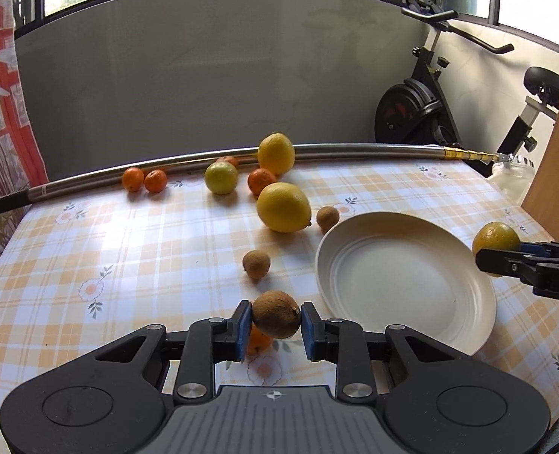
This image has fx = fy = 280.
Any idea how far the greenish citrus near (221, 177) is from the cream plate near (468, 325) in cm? about 34.2cm
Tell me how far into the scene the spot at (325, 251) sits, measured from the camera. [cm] about 27.6cm
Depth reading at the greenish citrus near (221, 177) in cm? about 36.7cm
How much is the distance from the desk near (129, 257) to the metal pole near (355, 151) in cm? about 40.9cm
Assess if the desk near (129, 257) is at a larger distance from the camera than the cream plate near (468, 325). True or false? true
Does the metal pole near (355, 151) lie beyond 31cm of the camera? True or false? true
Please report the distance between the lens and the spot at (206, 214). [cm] about 35.1cm
